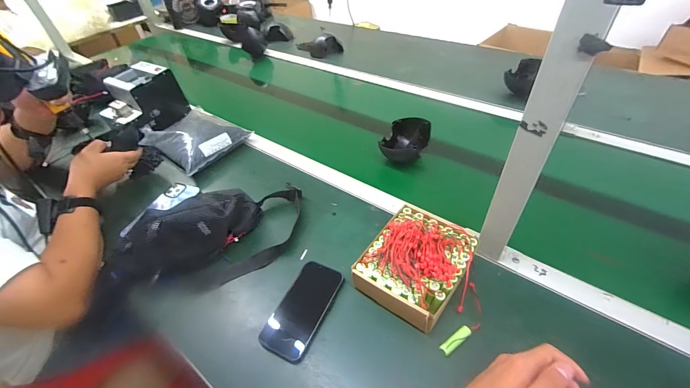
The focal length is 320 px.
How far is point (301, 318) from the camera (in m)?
0.475
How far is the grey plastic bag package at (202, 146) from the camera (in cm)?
79.7
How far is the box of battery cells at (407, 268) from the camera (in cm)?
48.2
